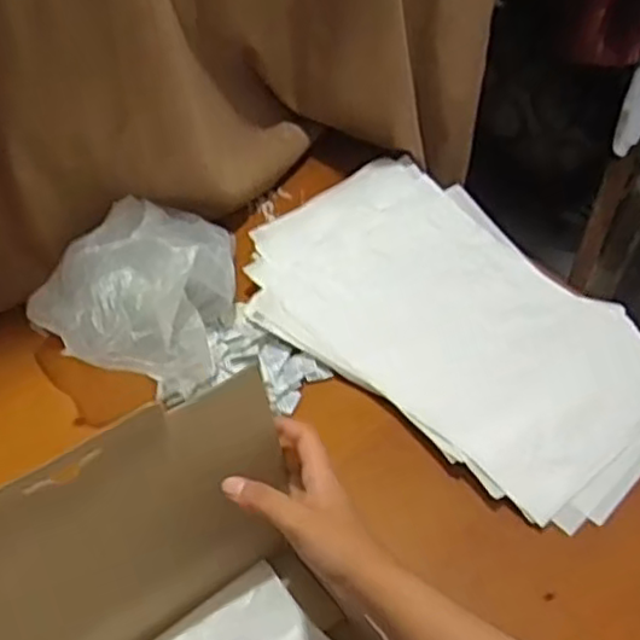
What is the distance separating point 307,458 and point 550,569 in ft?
1.01

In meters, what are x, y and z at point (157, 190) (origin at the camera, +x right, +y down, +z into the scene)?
(-0.166, -0.124, 0.790)

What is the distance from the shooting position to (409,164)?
957 mm

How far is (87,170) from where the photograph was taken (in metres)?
0.74

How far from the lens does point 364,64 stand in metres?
0.88

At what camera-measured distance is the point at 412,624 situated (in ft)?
1.38

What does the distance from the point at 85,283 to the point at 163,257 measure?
0.08 metres

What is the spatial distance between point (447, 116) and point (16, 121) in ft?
1.64

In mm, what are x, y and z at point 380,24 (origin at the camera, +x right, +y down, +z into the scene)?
(57, -281, 825)

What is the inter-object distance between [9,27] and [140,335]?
0.832ft

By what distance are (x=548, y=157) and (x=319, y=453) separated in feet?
5.32

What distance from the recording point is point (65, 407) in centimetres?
74.7

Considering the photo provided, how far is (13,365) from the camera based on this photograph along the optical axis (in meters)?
0.78

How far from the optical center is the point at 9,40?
24.21 inches

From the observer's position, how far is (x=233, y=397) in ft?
1.56

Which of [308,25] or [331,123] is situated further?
[331,123]

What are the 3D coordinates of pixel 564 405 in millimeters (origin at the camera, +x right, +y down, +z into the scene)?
(242, 89, 760)

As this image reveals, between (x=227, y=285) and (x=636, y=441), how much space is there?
43.4cm

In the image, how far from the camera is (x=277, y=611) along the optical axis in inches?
23.28
